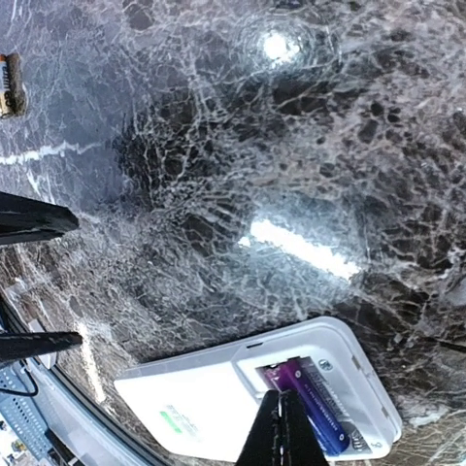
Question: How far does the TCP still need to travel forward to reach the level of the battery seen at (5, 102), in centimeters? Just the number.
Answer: 9.9

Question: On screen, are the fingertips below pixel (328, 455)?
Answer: no

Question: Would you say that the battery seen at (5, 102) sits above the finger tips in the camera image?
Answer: yes

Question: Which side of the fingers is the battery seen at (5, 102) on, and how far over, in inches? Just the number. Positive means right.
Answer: -6.5

